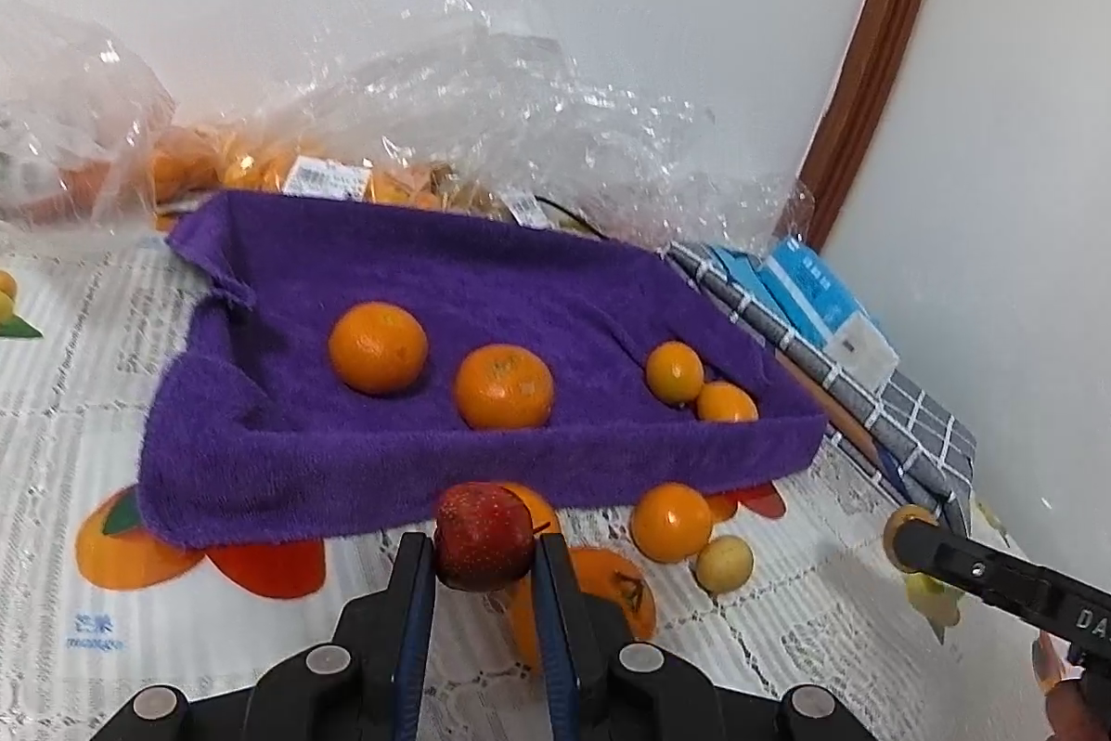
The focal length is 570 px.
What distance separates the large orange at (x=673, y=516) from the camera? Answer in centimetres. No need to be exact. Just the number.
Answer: 21
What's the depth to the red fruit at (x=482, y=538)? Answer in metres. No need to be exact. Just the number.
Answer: 0.11
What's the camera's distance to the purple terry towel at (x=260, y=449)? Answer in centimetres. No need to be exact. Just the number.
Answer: 15
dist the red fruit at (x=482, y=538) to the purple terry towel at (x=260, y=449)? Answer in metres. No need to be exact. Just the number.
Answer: 0.07
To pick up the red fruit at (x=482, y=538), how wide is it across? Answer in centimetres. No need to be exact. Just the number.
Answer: 2
